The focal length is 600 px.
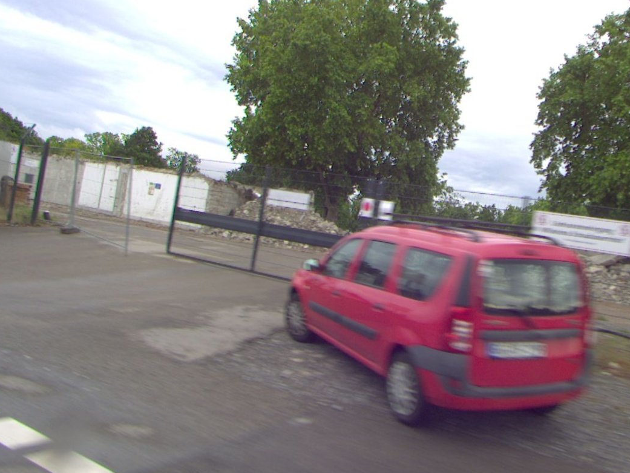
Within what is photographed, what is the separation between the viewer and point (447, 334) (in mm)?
4506

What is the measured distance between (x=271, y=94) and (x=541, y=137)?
2157cm

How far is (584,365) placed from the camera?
15.9 feet

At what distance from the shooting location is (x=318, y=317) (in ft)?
22.9

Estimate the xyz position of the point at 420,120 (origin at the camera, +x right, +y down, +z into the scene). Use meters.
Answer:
(9.89, -10.54, 55.63)

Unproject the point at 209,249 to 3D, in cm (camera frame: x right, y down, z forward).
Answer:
(-254, 32, 1537)

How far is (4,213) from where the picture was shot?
1667 centimetres

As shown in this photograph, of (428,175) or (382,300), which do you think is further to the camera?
(428,175)

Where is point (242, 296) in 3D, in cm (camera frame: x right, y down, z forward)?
(-115, 95, 1011)

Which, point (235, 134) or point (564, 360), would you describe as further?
point (235, 134)

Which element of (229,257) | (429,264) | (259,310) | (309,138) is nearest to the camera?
(429,264)

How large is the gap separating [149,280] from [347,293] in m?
5.64

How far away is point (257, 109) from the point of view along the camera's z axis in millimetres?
49369

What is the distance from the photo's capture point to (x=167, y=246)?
48.5 ft

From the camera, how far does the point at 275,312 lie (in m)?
9.14

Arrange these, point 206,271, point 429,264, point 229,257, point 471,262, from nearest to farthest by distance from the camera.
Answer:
1. point 471,262
2. point 429,264
3. point 206,271
4. point 229,257

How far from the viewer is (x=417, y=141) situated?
5207 centimetres

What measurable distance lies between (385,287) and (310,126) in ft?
140

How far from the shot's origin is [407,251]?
212 inches

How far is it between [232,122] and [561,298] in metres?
47.8

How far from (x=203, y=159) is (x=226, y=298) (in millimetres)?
4374

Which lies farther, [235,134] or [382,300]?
[235,134]

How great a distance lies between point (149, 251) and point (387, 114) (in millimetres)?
40513
